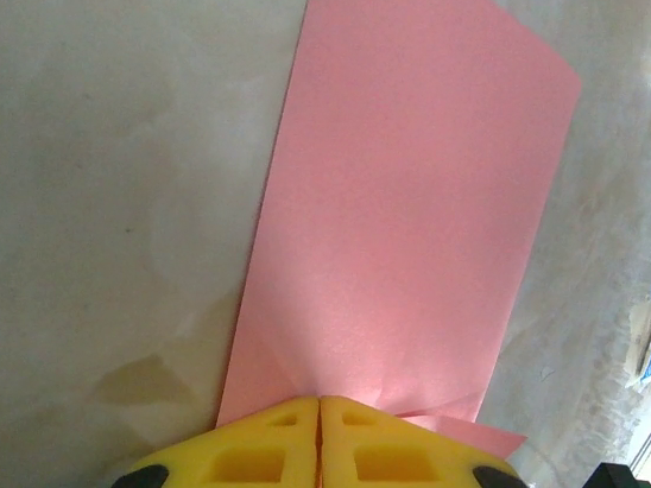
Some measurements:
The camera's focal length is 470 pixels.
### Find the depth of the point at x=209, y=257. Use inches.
Maybe 2.7in.

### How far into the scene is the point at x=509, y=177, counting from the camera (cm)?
Somewhere near 12.7cm.

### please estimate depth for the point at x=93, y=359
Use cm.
Its depth is about 6.0cm.

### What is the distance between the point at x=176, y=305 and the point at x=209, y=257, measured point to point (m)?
~0.008m

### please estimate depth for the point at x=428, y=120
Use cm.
Its depth is about 9.7cm.

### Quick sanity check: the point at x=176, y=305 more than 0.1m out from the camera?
No

